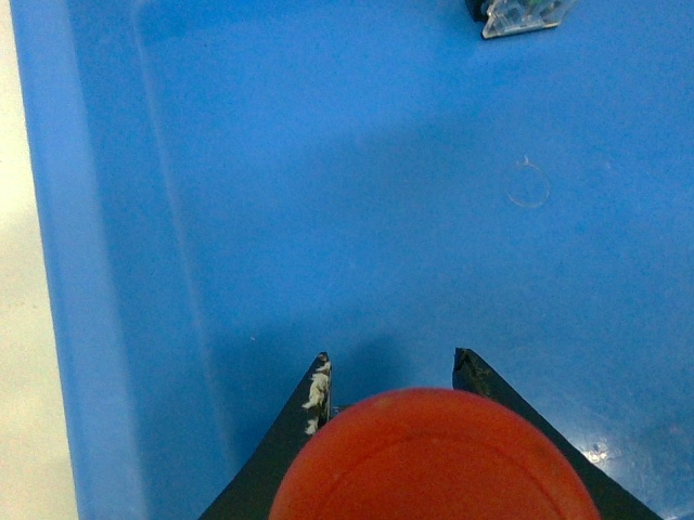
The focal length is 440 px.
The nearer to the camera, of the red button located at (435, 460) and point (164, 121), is the red button located at (435, 460).
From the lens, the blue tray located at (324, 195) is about 13.2 cm away.
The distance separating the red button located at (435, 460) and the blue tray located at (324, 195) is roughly 9.1 cm.
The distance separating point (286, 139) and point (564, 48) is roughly 10.3 cm.
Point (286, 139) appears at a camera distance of 13.5 cm.
